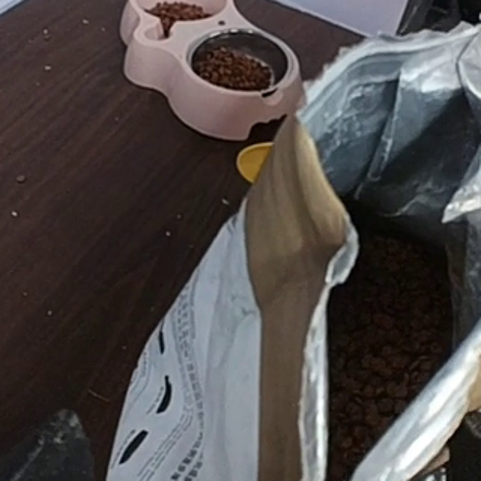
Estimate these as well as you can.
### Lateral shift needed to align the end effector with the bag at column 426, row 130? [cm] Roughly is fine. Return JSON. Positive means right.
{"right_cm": 7}

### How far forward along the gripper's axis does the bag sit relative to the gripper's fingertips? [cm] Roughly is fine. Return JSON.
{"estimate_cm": 14}

